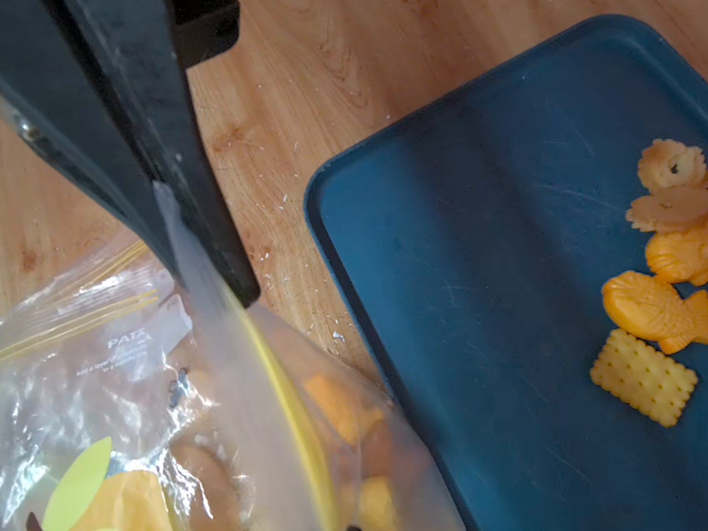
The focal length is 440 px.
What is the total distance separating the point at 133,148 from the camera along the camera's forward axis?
0.296ft

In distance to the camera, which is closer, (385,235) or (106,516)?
(106,516)

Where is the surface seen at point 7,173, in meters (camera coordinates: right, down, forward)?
(-0.273, -0.066, 0.341)

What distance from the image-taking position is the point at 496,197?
0.30 meters

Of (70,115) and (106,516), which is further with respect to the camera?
(106,516)

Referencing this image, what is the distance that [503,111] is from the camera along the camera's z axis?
0.32 meters

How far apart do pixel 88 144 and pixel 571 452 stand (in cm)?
26.2

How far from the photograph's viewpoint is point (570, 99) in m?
0.32

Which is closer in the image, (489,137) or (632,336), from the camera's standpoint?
(632,336)

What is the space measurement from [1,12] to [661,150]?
0.34 meters

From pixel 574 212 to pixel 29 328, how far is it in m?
0.37

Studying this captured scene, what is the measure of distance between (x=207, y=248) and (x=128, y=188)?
0.75 inches

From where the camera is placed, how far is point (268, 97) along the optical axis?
0.35 m

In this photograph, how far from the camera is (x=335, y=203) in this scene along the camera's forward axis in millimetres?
307

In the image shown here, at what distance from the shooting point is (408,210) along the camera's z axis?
0.30 meters

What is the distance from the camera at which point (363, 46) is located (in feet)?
1.17

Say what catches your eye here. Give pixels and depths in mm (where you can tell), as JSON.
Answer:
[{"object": "bag", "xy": [287, 395]}, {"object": "tray", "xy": [470, 261], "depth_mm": 285}]

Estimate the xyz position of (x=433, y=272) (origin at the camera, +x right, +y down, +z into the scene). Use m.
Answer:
(0.050, 0.005, 0.284)
